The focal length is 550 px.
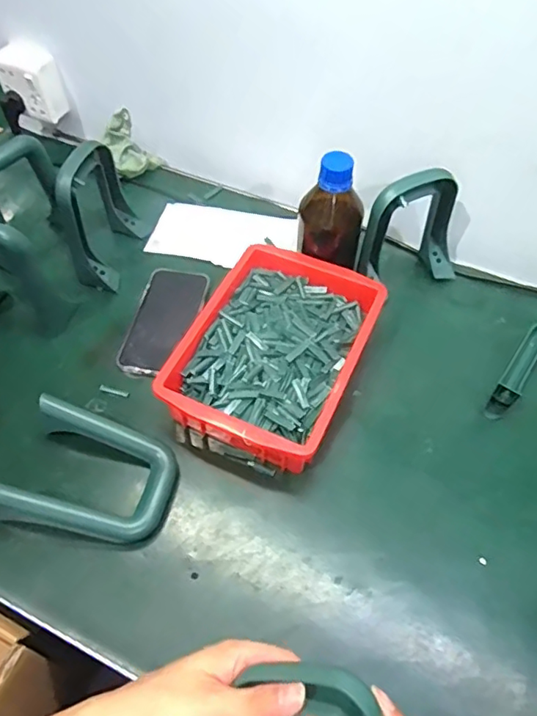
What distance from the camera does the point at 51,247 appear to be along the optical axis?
2.522 feet

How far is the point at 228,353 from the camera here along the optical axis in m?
0.61

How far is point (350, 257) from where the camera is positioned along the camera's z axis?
700 millimetres

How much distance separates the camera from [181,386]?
23.19 inches

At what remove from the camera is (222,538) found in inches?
21.41

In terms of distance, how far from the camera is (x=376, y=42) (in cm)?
61.0

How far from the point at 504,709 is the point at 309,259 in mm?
496

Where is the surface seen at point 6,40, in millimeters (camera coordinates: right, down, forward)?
(-399, -484, 833)

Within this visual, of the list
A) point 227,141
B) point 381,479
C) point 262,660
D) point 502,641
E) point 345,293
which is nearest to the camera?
point 262,660

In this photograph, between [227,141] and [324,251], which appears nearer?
[324,251]

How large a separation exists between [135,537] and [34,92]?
0.70 metres

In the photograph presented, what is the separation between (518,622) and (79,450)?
47.3cm

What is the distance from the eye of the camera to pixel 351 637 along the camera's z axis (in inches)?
19.45

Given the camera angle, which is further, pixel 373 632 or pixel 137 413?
pixel 137 413

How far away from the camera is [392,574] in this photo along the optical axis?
526 mm

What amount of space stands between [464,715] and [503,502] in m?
0.20

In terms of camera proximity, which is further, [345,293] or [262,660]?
[345,293]

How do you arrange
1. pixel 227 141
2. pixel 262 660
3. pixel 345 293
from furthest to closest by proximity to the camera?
pixel 227 141, pixel 345 293, pixel 262 660

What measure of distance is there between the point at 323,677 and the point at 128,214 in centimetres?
62.8

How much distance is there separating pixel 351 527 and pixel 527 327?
0.34 m

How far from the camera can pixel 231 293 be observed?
64.8 cm

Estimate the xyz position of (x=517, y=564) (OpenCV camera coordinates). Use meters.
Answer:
(0.243, 0.201, 0.532)

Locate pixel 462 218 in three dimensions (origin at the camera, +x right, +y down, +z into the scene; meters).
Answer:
(0.253, -0.181, 0.712)
